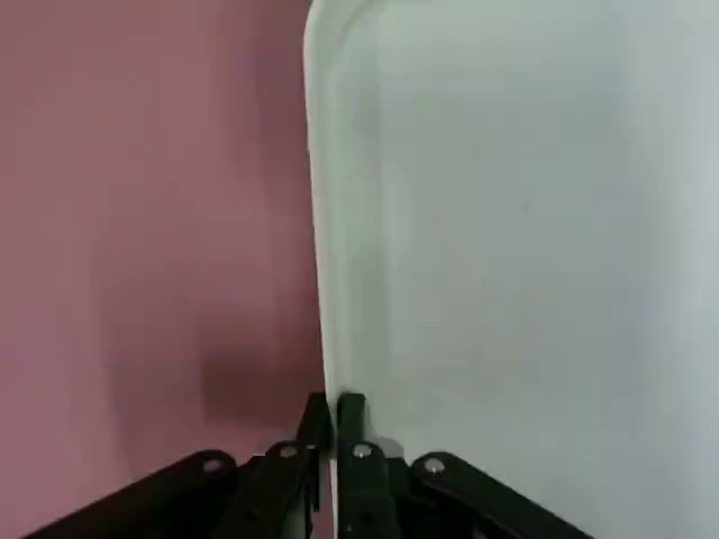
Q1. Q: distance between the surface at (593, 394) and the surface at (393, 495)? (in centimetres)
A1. 10.0 cm or so.

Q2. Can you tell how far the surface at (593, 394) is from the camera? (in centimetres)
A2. Depth: 15.0 cm.

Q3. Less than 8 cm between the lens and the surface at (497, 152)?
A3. no

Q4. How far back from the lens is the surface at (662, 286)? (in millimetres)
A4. Maybe 146 mm.

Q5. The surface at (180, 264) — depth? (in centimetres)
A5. Its depth is about 15.3 cm.

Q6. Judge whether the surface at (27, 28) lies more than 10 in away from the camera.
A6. no

